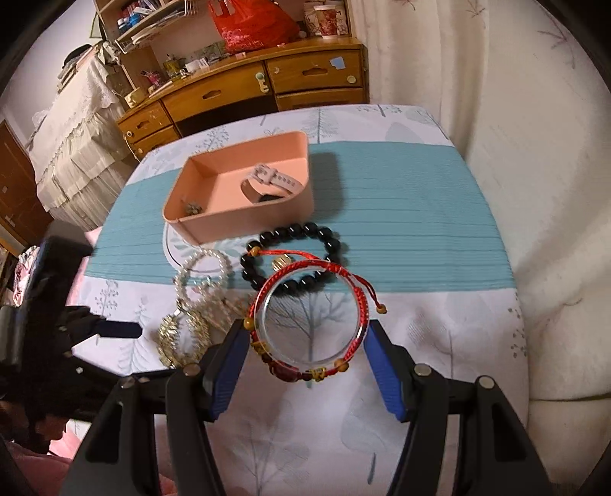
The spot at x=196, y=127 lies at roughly 84.0 cm from the camera.
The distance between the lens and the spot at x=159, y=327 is 21.8 cm.
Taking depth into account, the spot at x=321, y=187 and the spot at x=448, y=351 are 22.1 cm apart.
